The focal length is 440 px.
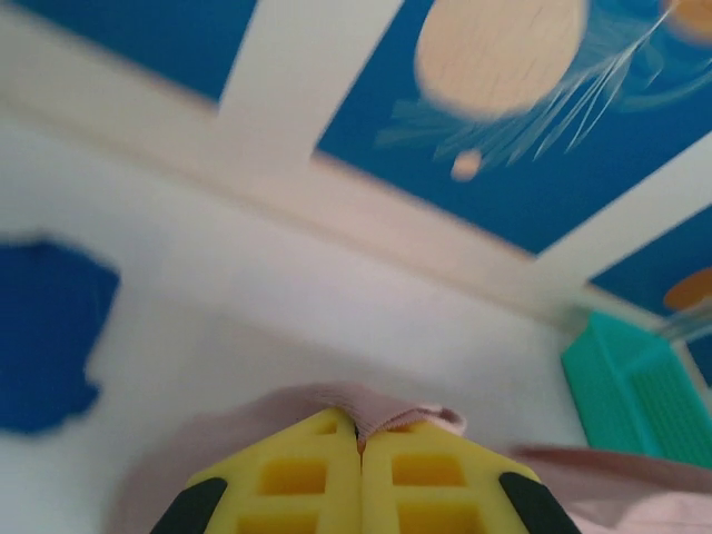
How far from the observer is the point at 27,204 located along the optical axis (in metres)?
0.465

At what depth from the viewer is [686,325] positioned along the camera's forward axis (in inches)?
33.58

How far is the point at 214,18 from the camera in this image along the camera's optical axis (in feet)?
1.448

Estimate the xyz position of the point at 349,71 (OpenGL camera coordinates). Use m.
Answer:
(-0.008, 0.216, -0.484)

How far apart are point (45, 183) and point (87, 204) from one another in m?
0.048

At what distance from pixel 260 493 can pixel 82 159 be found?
0.591m

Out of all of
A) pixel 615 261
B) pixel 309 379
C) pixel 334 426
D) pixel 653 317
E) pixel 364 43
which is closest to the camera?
pixel 334 426

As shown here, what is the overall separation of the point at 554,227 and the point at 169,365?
0.566 metres

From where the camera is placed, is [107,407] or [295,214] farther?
[295,214]

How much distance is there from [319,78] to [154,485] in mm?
441

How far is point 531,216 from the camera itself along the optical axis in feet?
2.139

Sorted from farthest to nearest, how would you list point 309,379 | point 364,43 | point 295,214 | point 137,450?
point 295,214
point 309,379
point 364,43
point 137,450

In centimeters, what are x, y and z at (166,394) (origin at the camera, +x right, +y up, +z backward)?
(-18.9, -12.7, -43.2)

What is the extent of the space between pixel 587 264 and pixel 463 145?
1.137 ft

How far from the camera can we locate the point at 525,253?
0.714 m

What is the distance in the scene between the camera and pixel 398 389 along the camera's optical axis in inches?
23.08

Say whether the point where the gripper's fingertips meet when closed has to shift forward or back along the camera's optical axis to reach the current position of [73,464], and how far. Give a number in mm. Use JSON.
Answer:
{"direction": "forward", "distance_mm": 270}

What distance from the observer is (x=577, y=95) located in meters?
0.503

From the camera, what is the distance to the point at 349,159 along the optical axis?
22.63 inches

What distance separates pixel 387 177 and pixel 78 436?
0.448 meters

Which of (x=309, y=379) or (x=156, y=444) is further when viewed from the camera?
(x=309, y=379)

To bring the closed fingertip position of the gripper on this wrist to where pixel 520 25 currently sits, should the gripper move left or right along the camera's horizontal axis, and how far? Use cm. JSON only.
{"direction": "right", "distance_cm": 16.6}

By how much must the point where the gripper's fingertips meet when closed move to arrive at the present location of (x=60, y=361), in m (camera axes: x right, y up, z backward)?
(-0.259, -0.047, -0.283)

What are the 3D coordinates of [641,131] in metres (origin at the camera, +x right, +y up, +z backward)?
(0.355, 0.168, -0.540)

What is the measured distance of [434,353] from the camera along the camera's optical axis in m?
0.662

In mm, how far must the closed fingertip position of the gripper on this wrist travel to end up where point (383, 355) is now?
521

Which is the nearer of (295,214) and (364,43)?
(364,43)
